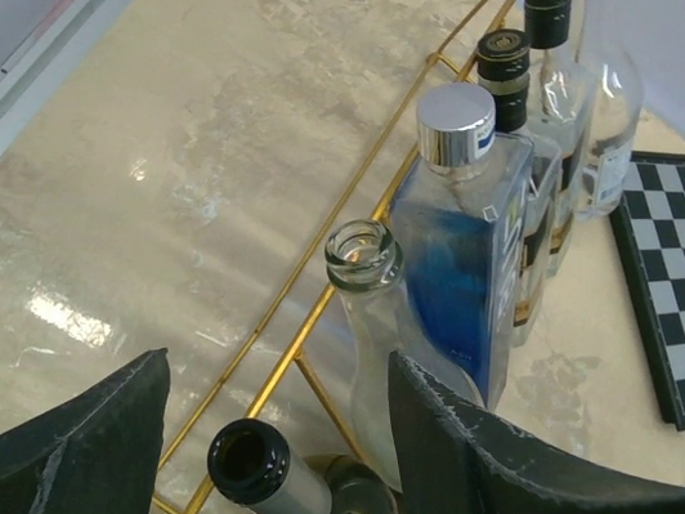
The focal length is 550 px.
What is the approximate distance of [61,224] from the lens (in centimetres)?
40.4

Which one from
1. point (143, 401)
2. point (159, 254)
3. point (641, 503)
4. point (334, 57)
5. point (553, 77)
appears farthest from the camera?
point (334, 57)

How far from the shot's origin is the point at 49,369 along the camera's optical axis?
1.221 ft

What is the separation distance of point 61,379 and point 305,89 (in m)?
0.34

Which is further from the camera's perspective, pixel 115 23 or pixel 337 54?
pixel 337 54

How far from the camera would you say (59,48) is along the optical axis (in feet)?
1.50

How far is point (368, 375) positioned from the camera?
0.910 feet

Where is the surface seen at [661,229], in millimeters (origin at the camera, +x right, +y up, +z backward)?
(365, 31, -658)

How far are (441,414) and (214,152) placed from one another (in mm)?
413

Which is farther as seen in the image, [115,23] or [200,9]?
[200,9]

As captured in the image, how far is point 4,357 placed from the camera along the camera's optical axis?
14.27 inches

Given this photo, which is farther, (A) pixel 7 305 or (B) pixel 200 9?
(B) pixel 200 9

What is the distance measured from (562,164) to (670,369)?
334mm

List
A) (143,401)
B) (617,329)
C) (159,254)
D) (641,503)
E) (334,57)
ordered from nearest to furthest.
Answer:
(641,503) < (143,401) < (159,254) < (334,57) < (617,329)

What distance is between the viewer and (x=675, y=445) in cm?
59.9

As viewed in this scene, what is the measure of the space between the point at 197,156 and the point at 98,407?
0.39 meters

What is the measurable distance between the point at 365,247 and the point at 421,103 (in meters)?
0.07

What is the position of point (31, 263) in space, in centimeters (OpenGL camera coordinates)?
(-22.7, -0.5, -38.7)

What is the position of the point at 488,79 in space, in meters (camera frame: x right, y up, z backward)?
(0.083, 0.102, -0.325)

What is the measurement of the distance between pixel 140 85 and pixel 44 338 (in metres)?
0.22

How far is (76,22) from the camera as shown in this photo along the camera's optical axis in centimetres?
47.0

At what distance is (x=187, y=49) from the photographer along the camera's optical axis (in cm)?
49.2

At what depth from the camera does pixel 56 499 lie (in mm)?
76
